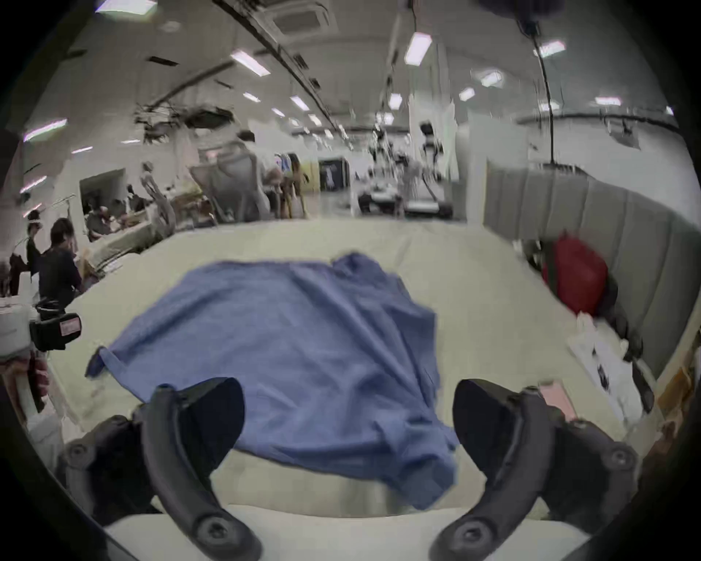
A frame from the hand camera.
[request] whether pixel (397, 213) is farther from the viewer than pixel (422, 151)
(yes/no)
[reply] Yes.
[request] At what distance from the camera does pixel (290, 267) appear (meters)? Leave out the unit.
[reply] 0.50
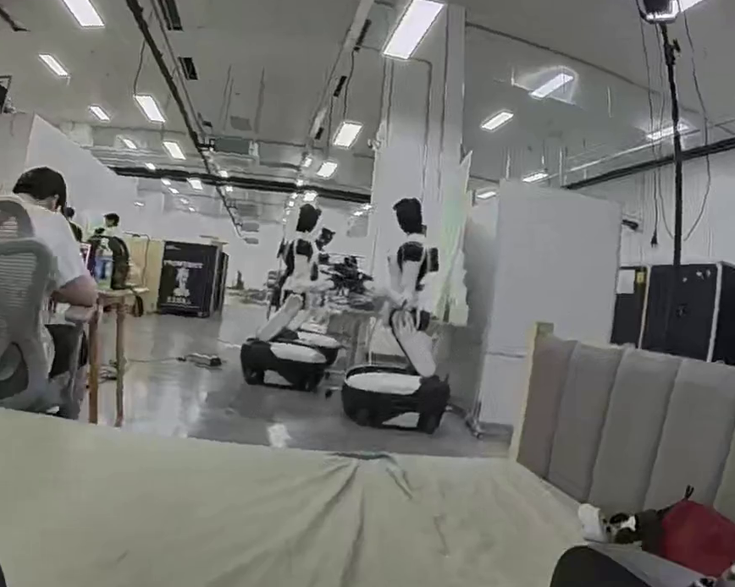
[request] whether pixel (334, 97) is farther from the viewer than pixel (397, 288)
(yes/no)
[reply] Yes.
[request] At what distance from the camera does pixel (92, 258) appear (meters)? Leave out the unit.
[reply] 1.82
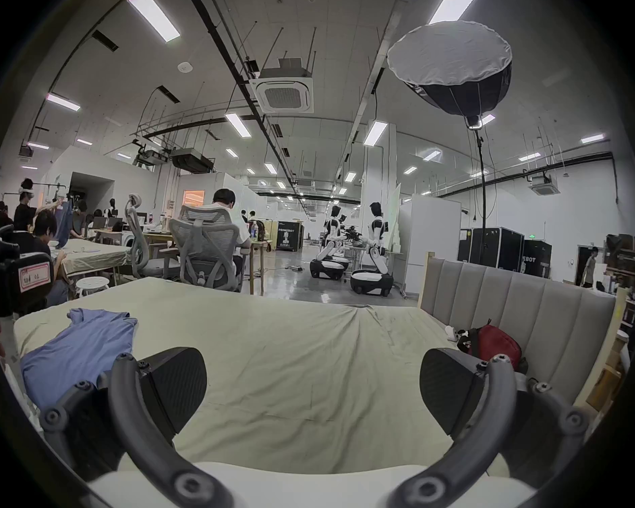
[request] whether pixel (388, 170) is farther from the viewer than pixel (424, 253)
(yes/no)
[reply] Yes.
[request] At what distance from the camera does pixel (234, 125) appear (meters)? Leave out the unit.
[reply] 3.60
